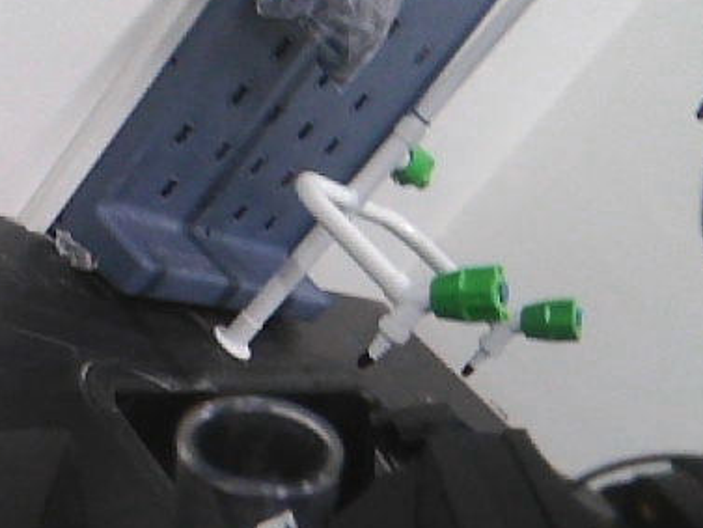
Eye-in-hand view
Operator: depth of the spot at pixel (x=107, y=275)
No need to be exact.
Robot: It's roughly 76 cm from the lens.
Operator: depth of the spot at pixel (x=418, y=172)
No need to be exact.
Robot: It's roughly 86 cm from the lens.
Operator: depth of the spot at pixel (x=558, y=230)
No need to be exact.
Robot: It's roughly 138 cm from the lens.
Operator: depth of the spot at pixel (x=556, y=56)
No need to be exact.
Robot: It's roughly 133 cm from the lens.
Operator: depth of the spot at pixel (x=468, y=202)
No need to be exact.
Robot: It's roughly 145 cm from the lens.
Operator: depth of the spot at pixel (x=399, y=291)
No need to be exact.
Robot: It's roughly 70 cm from the lens.
